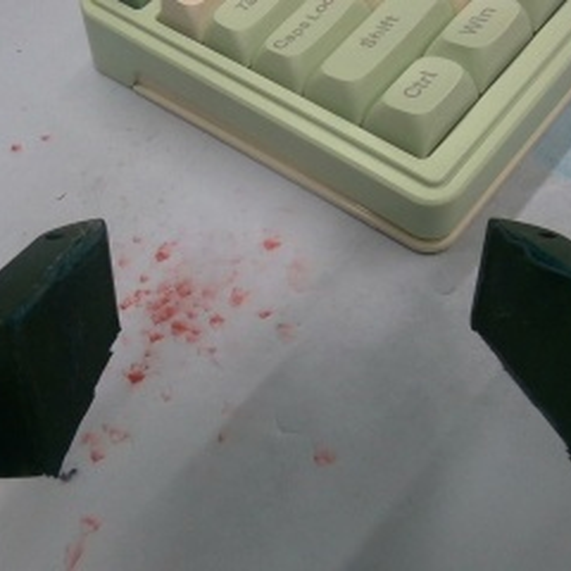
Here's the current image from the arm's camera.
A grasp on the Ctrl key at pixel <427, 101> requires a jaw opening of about 2.2 cm.
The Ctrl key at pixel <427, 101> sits 11.5 cm from the camera.
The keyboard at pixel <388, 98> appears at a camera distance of 11.8 cm.
